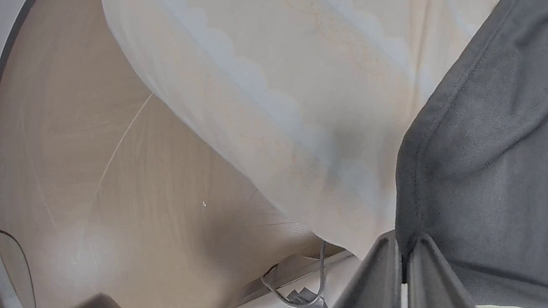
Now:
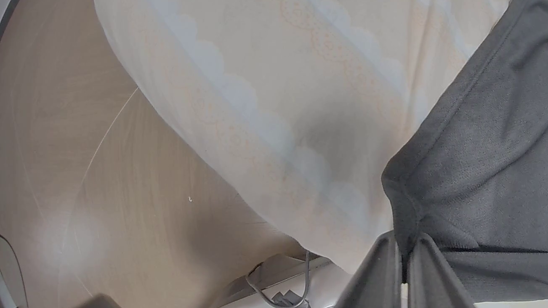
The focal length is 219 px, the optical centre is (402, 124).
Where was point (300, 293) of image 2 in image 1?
[315, 290]
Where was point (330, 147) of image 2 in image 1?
[338, 123]
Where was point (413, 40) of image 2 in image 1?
[415, 20]
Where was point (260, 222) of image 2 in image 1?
[274, 223]
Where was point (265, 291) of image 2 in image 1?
[280, 290]
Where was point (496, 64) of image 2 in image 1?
[499, 41]
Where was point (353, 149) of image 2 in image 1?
[361, 125]
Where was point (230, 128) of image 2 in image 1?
[240, 109]
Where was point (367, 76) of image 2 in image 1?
[372, 55]
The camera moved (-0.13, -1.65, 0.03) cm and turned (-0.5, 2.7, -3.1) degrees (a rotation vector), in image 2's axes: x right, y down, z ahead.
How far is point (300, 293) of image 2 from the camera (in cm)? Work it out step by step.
Same point in image 1: (315, 290)
Lens distortion: too large to triangulate
Depth ≈ 24.6 cm
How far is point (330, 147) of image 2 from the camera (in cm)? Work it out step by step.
Same point in image 1: (338, 123)
Lens distortion: small
With the camera's turn undone = (338, 123) rotated by (0.5, -2.7, 3.1) degrees = (327, 117)
Disparity in y = 117 - 147 = -30 px
Pixels from centre = 117 - 124 = -7 px
Depth = (focal length × move down - pixels from centre × move ahead) / disparity = (219 × (-1.65) - (-7) × 0.03) / (-30) = (-361.35 - (-0.21)) / (-30) = -361.14 / (-30) = 12.0 cm
